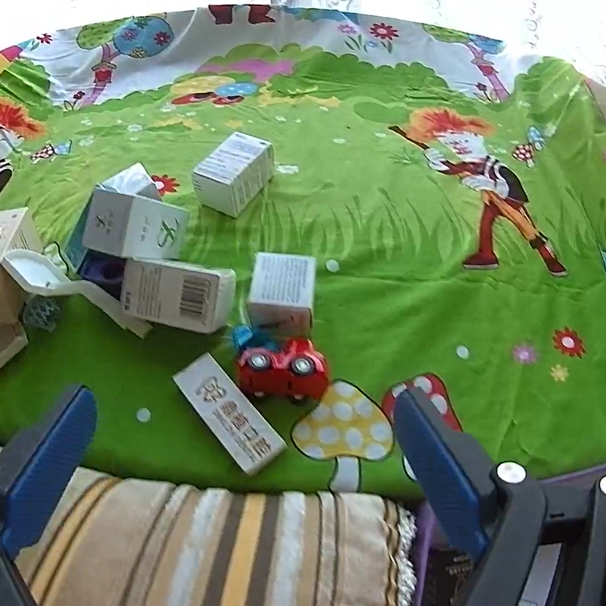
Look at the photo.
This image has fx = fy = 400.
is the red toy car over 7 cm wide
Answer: No.
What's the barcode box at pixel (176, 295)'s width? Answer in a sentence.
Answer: That'd be about 4.2 cm.
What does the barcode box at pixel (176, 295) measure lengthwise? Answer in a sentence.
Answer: It comes to about 7.5 cm.
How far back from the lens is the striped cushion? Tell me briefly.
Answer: 12.8 cm.
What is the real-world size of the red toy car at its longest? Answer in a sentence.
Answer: I'd guess 5.4 cm.
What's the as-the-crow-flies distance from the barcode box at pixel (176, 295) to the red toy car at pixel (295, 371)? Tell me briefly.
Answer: About 8.9 cm.
